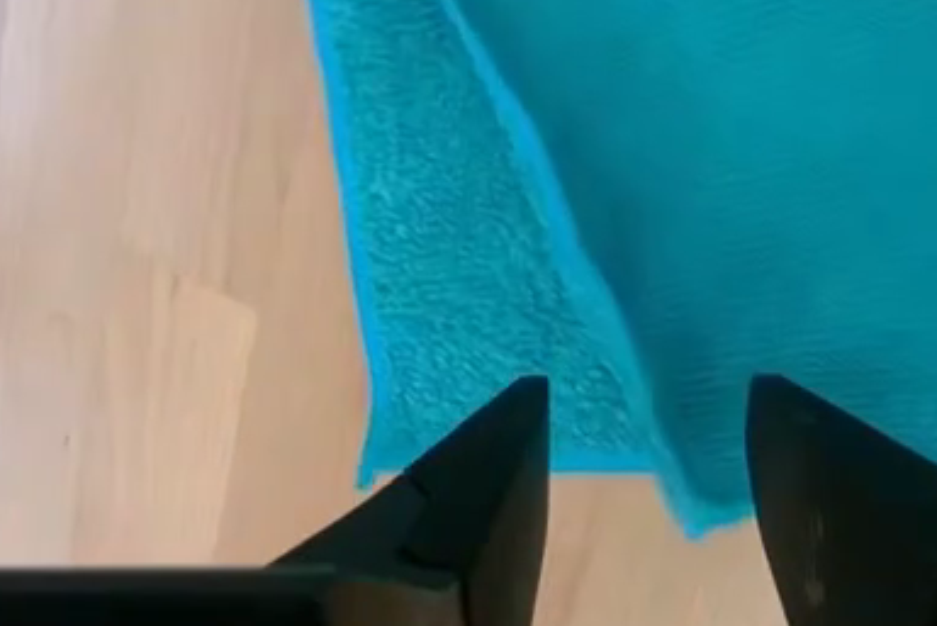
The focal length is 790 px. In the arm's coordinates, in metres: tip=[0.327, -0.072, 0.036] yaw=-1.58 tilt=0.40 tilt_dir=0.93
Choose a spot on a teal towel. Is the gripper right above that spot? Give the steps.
Teal towel: at (787, 96)
Spot straight below the gripper: (702, 362)
Gap right in the image ≈ 0.015 m
Gap up in the image ≈ 0.049 m
Image right, in the arm's axes = (cos(yaw), sin(yaw)) = (cos(-1.58), sin(-1.58)) = (-0.009, -1.000)
Image up, in the arm's axes = (-sin(yaw), cos(yaw)) = (1.000, -0.009)
Move = gap right · image right + gap up · image up = 0.015 · (-0.009, -1.000) + 0.049 · (1.000, -0.009) = (0.049, -0.015) m
New position = tip + move = (0.327, -0.072) + (0.049, -0.015) = (0.376, -0.087) m
Distance to move = √(0.049² + (-0.015)²) = 0.051 m
Lined up (within 0.02 m)? 0.051 ≥ 0.02, so no
